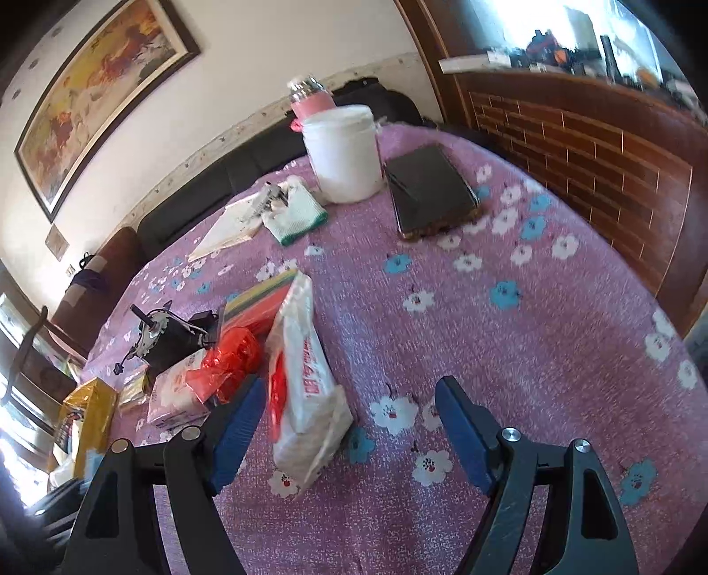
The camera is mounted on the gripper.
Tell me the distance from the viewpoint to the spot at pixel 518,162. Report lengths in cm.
Maybe 75.5 cm.

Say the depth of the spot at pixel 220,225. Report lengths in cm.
It's 48.9 cm away.

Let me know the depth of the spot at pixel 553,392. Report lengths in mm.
102 mm or so.

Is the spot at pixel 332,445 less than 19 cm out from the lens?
yes

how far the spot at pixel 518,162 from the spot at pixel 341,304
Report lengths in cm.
Approximately 98.7 cm.

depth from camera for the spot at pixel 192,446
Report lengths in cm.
6.3 cm, roughly.

